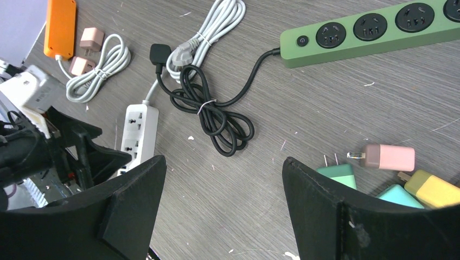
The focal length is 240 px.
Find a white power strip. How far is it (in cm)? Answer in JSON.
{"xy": [141, 119], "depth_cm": 40.4}
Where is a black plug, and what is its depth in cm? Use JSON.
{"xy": [160, 50], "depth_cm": 40.9}
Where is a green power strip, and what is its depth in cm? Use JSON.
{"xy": [422, 23], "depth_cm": 26.8}
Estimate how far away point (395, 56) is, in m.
0.297
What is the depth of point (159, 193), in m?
0.139
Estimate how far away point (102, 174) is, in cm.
33.3
